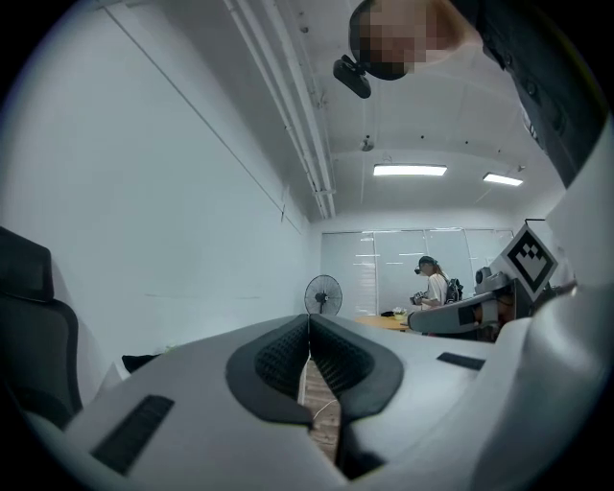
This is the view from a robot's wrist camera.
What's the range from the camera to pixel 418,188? It's 106.2in away.
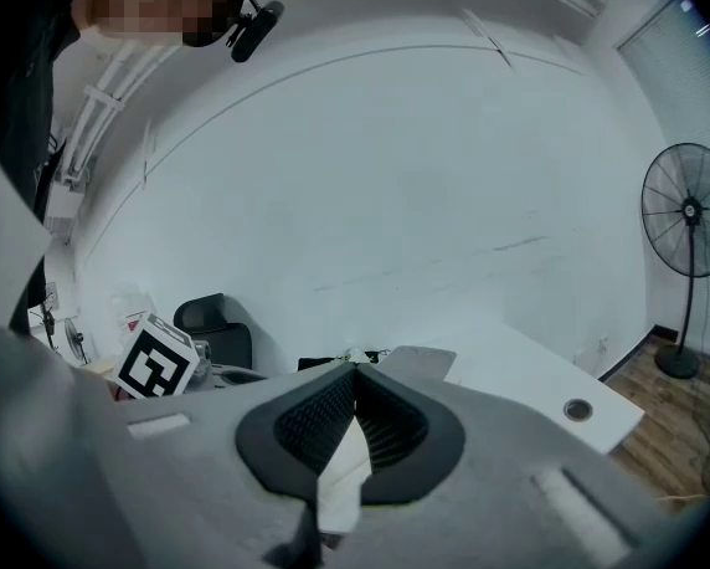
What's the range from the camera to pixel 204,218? It's 30.6in away.
